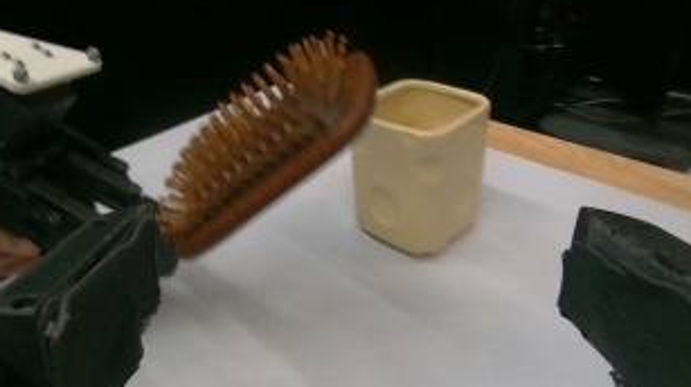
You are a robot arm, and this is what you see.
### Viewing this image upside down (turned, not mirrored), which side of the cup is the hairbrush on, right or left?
Right.

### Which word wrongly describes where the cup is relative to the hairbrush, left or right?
Left.

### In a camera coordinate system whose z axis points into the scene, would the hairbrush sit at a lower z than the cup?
Yes.

